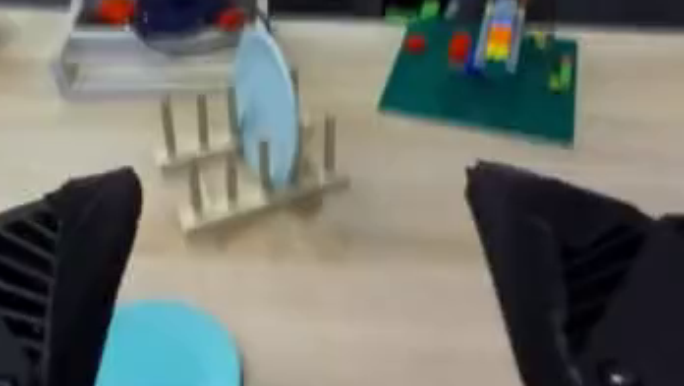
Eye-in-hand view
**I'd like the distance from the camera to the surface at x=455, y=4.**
72.4 centimeters

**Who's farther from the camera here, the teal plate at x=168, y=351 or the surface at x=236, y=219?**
the surface at x=236, y=219

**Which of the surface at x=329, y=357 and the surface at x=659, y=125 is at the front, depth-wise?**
the surface at x=329, y=357

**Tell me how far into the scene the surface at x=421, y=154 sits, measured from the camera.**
57.4 centimeters

